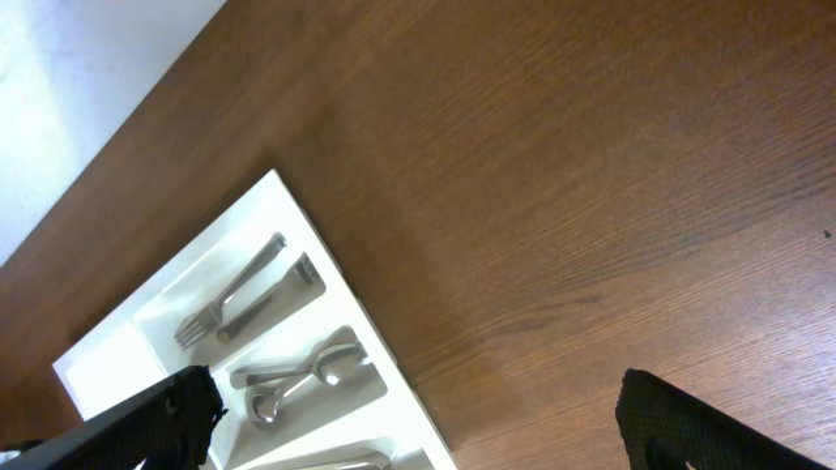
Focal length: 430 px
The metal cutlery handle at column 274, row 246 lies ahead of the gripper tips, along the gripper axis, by 312 mm.
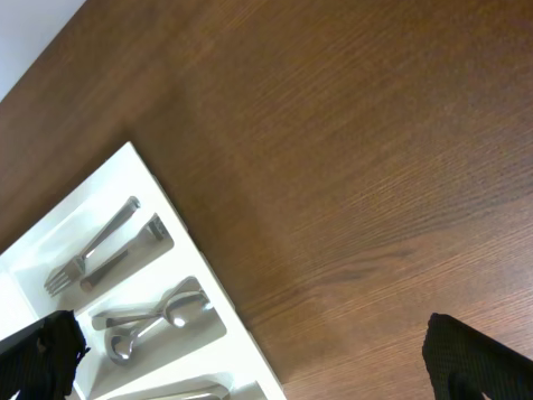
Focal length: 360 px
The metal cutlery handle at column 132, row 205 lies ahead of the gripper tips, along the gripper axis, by 312 mm.
